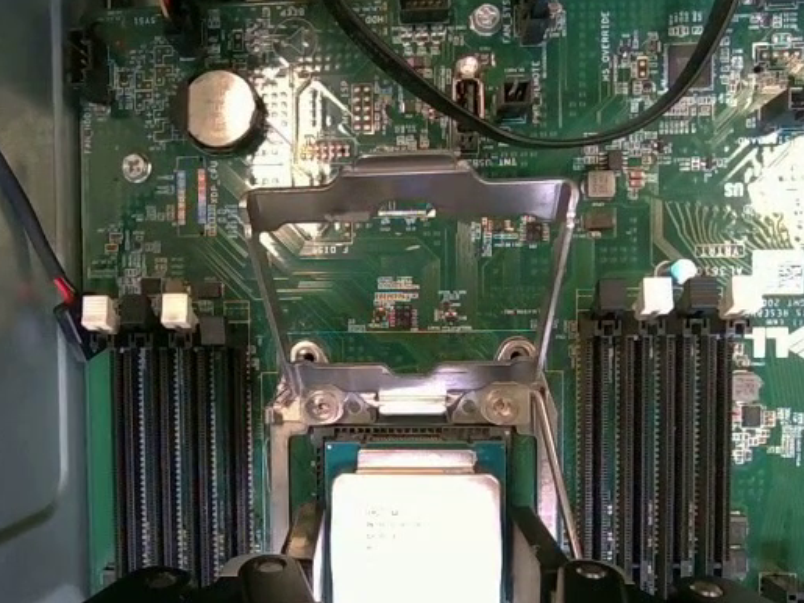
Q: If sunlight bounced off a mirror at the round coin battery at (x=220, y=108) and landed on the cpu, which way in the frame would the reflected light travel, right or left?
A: right
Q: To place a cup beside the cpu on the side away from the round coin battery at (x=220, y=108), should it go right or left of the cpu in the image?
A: right
